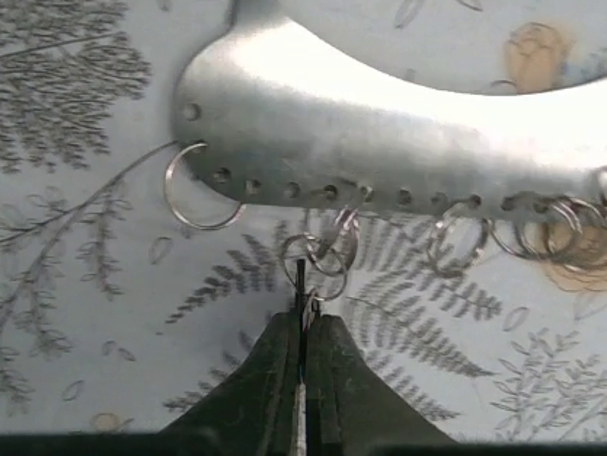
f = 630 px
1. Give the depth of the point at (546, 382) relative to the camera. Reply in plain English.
Measured from the camera, the point at (546, 382) is 7.9 inches away.
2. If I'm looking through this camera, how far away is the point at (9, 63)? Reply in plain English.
The point at (9, 63) is at a depth of 6.0 inches.
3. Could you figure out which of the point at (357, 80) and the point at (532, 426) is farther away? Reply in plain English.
From the camera's viewpoint, the farther of the point at (357, 80) and the point at (532, 426) is the point at (532, 426).
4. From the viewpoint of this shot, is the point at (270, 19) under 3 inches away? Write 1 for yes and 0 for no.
0
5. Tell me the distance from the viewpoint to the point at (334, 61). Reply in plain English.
The distance between the camera and the point at (334, 61) comes out to 6.4 inches.
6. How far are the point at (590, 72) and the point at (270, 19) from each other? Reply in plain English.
The distance separating the point at (590, 72) and the point at (270, 19) is roughly 3.5 inches.
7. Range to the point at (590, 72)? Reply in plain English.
The camera is separated from the point at (590, 72) by 6.7 inches.
